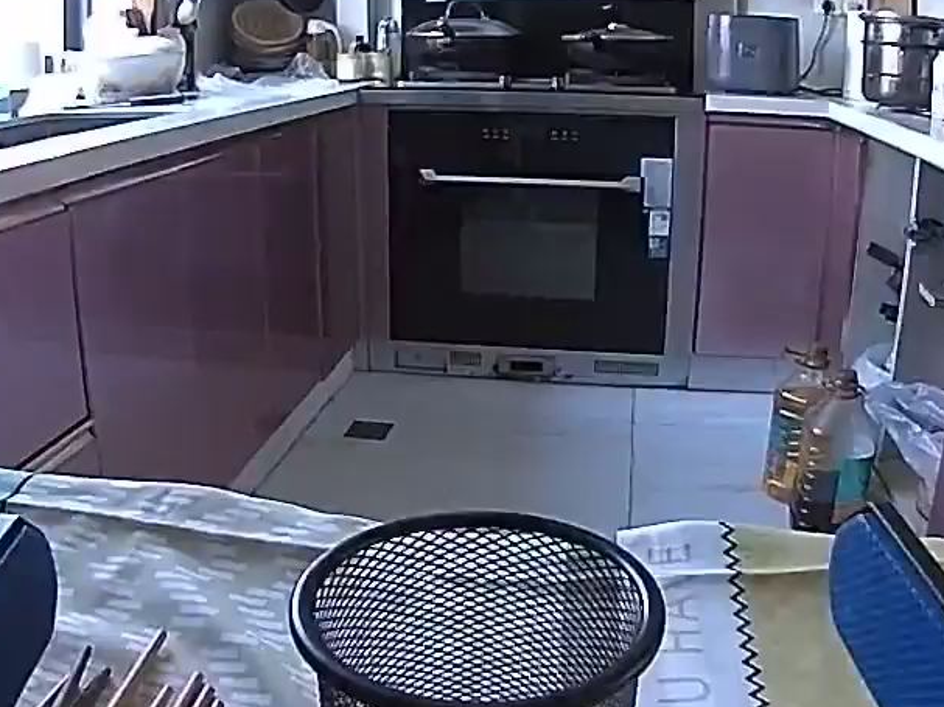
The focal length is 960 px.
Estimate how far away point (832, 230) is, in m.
2.331
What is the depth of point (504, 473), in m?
2.084
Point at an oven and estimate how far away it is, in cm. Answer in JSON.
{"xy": [531, 224], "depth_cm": 251.2}
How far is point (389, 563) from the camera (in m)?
0.250
